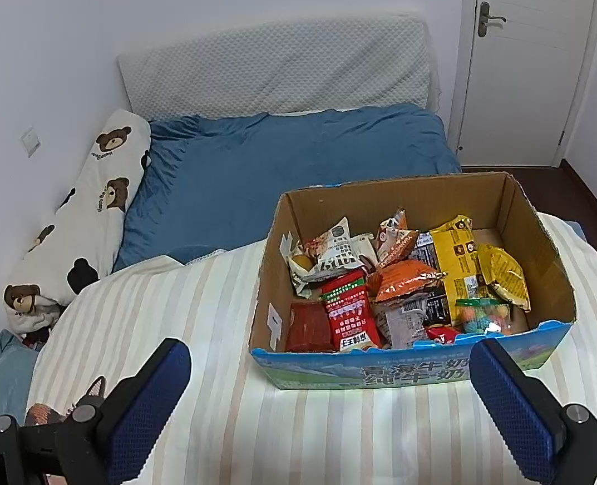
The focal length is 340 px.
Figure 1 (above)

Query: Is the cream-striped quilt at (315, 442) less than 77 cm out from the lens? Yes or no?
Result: Yes
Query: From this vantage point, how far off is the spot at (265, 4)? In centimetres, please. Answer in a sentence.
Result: Looking through the camera, the spot at (265, 4) is about 122.5 cm away.
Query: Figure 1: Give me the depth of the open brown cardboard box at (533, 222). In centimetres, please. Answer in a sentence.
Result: The open brown cardboard box at (533, 222) is at a depth of 35.1 cm.
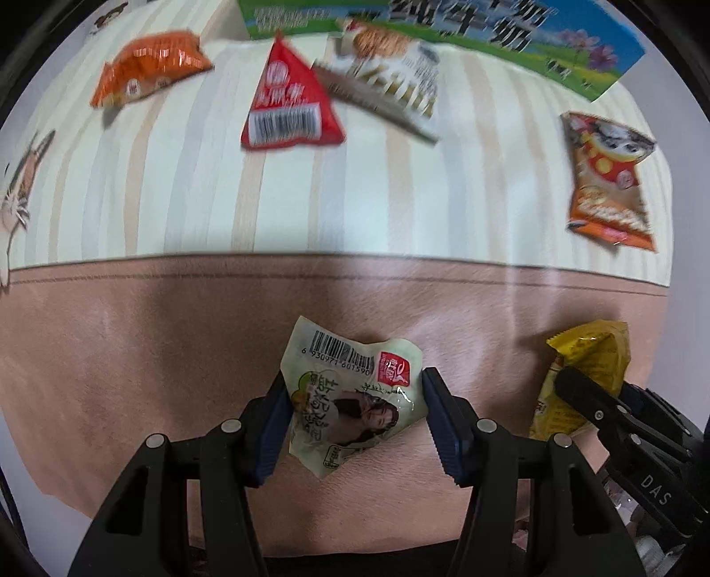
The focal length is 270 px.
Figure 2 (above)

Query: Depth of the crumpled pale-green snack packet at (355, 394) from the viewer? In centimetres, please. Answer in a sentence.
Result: Measured from the camera, the crumpled pale-green snack packet at (355, 394) is 9.9 cm away.
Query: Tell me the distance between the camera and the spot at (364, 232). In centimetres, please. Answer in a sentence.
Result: In this image, the depth of the spot at (364, 232) is roughly 13.5 cm.
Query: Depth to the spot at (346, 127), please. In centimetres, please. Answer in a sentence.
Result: The spot at (346, 127) lies at roughly 13.2 cm from the camera.
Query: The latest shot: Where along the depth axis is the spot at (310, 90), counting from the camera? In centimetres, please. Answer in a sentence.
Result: From the lens, the spot at (310, 90) is about 11.3 cm away.
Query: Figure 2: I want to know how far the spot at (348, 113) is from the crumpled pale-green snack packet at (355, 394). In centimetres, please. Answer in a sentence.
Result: From the spot at (348, 113) to the crumpled pale-green snack packet at (355, 394) it is 14.8 cm.
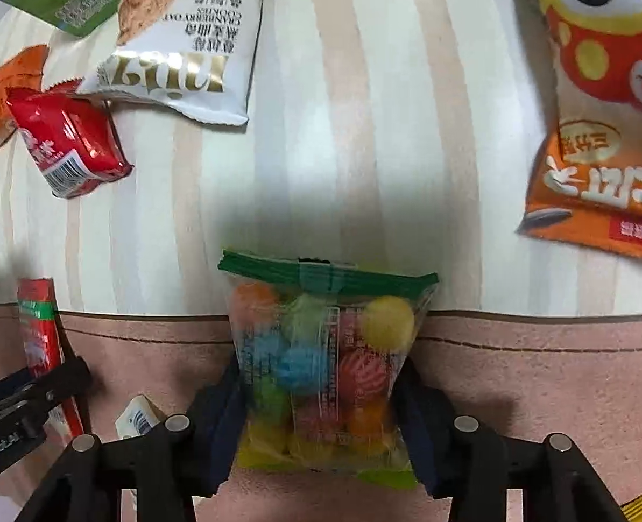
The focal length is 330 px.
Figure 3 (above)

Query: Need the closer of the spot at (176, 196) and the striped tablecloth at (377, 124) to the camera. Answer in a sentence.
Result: Of the spot at (176, 196) and the striped tablecloth at (377, 124), the lower depth value goes to the striped tablecloth at (377, 124).
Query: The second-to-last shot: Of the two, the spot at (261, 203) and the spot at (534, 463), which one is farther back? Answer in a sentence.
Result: Depth comparison of the spot at (261, 203) and the spot at (534, 463): the farther is the spot at (261, 203).
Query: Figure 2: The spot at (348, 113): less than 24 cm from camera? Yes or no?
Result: Yes
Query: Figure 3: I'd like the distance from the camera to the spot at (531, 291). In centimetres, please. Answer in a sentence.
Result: The spot at (531, 291) lies at roughly 9.2 cm from the camera.
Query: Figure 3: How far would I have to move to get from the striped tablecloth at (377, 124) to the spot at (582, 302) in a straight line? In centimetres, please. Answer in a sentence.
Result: The distance from the striped tablecloth at (377, 124) to the spot at (582, 302) is 9.2 cm.
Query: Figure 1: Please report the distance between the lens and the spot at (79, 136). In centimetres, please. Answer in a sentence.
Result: The range from the camera to the spot at (79, 136) is 117.5 cm.
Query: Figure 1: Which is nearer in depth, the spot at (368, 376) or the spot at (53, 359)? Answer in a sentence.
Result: Of the spot at (368, 376) and the spot at (53, 359), the shallower in depth is the spot at (368, 376).
